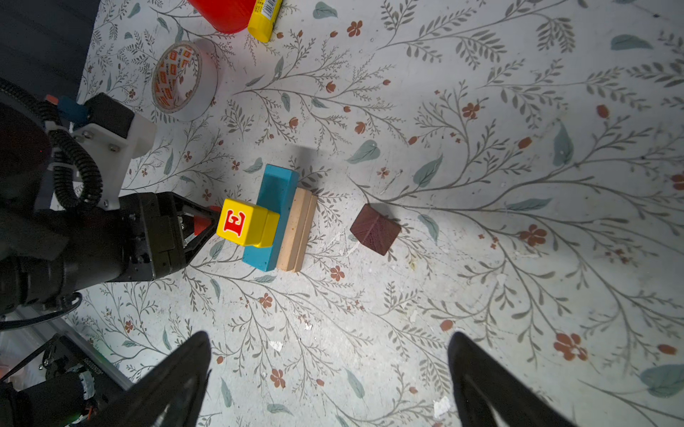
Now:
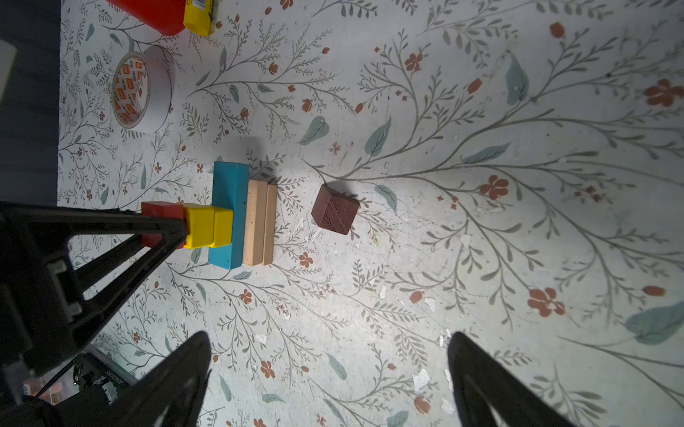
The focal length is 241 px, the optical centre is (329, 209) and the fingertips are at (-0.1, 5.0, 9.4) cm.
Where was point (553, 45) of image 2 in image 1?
[598, 123]
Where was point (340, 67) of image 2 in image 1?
[399, 100]
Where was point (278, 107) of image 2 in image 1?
[330, 123]
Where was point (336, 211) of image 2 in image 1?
[380, 232]
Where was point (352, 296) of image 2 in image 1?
[381, 315]
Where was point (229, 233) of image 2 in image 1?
[273, 236]
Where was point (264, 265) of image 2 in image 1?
[293, 272]
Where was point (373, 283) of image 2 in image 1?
[404, 306]
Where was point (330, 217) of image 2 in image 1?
[374, 237]
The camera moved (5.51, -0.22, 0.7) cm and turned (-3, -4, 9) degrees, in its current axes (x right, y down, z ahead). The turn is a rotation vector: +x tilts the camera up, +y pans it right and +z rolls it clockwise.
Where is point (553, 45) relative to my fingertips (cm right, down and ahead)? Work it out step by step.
Same point in image 1: (598, 123)
Lens distortion: small
Without the rotation = (598, 123) rotated by (3, 4, -9) degrees = (627, 53)
Disparity in x = 627 − 553 = 74 px
Pixels from centre = 627 − 329 = 298 px
Depth = (focal length × move right − pixels from centre × move ahead) / disparity = (241 × 5.51 − 298 × 0.7) / 74 = (1327.91 − 208.6) / 74 = 1119.31 / 74 = 15.1 cm
Right of the camera ≈ 14.1 cm
Down from the camera ≈ -9.7 cm
Offset = (right, down, depth) − fingertips = (14.1, -9.7, 15.1) − (-0.1, 5.0, 9.4) = (14.2, -14.7, 5.7) cm
Would closing now pinch that exact spot? no
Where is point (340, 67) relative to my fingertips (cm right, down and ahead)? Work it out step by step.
Same point in image 1: (399, 100)
Lens distortion: small
Without the rotation = (399, 100) rotated by (3, 4, -9) degrees = (400, 70)
Disparity in x = 400 − 340 = 60 px
Pixels from centre = 400 − 329 = 71 px
Depth = (focal length × move right − pixels from centre × move ahead) / disparity = (241 × 5.51 − 71 × 0.7) / 60 = (1327.91 − 49.7) / 60 = 1278.21 / 60 = 21.3 cm
Right of the camera ≈ 1.0 cm
Down from the camera ≈ -11.8 cm
Offset = (right, down, depth) − fingertips = (1.0, -11.8, 21.3) − (-0.1, 5.0, 9.4) = (1.1, -16.8, 11.9) cm
Would closing now pinch that exact spot? no
